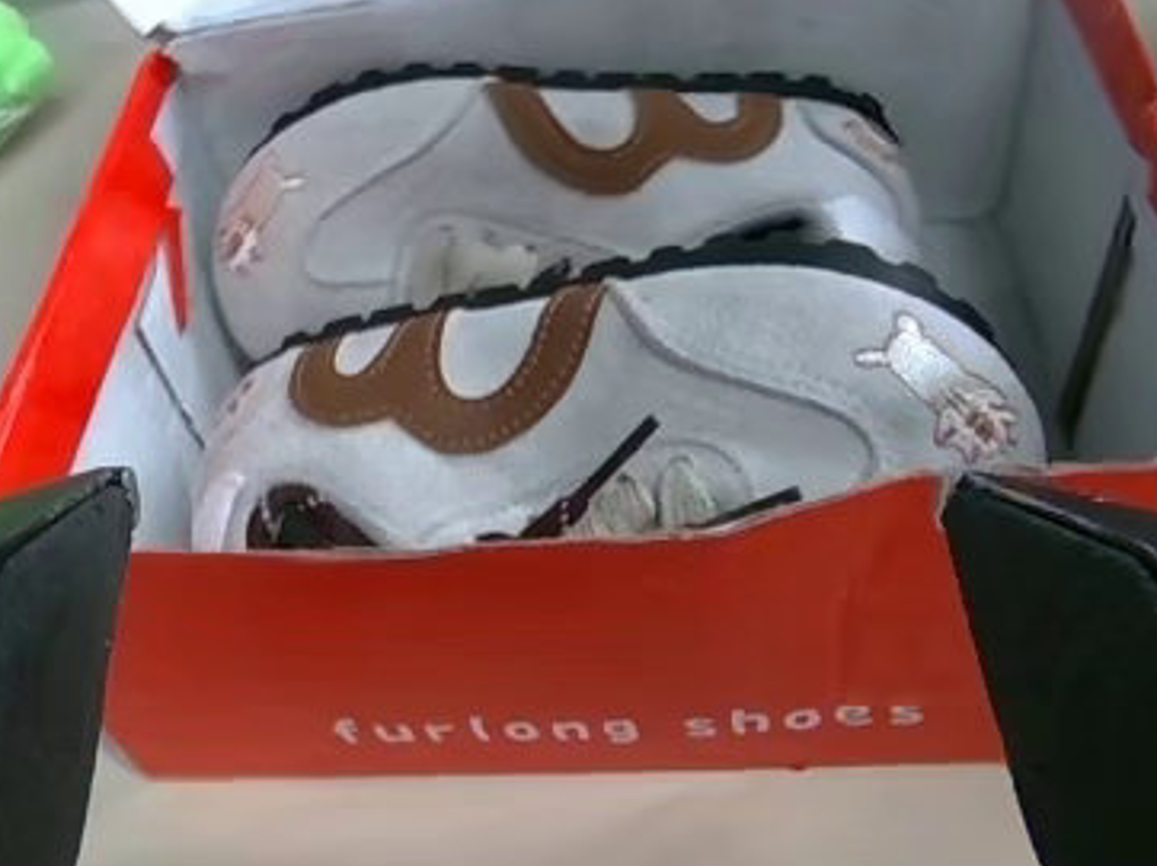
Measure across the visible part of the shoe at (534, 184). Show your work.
Physical size ~ 14.3 cm
Opposite edges: (214, 232), (887, 132)
Size in the image = sqrt((887 - 214)**2 + (232 - 132)**2) = 680 px
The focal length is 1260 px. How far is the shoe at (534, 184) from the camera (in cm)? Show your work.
Distance = focal length * physical size / size in the image = 1260 * 14.3 / 680 = 26.5 cm
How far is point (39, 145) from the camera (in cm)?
42.2
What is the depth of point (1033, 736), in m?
0.09
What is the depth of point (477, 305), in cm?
23.3
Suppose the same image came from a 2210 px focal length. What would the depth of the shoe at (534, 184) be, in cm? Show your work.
Distance = focal length * physical size / size in the image = 2210 * 14.3 / 680 = 46.5 cm
